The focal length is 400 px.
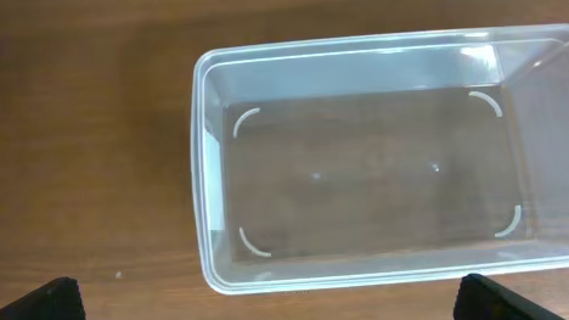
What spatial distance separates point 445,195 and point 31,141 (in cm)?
41.8

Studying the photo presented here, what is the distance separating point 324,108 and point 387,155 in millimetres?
78

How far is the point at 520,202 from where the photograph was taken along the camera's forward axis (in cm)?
39.0

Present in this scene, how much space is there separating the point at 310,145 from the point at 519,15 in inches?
10.65

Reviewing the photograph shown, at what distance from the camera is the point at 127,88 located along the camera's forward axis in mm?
403

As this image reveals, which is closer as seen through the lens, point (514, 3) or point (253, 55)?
point (253, 55)

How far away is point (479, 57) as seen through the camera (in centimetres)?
35.2

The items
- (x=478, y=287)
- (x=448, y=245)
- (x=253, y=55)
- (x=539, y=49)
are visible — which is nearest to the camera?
(x=478, y=287)

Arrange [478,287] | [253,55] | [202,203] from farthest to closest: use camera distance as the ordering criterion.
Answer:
[253,55]
[202,203]
[478,287]

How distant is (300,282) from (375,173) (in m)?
0.155

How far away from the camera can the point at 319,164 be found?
0.392 m

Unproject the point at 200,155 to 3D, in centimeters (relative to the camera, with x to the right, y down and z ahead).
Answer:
(-6.3, -0.4, 29.1)

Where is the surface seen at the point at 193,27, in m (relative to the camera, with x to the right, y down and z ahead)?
(-0.097, -0.142, 0.418)

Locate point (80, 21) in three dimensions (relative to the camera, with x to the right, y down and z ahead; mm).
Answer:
(-220, -150, 417)

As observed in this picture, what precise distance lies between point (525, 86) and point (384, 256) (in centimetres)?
21.2

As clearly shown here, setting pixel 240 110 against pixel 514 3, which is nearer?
pixel 240 110

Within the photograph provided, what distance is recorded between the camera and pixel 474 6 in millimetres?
430

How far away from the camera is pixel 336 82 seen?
0.384m

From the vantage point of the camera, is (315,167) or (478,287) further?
(315,167)

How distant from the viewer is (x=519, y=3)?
0.432m

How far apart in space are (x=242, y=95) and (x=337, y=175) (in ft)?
0.402

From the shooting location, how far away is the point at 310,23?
1.384ft

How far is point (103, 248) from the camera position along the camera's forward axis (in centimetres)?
37.2
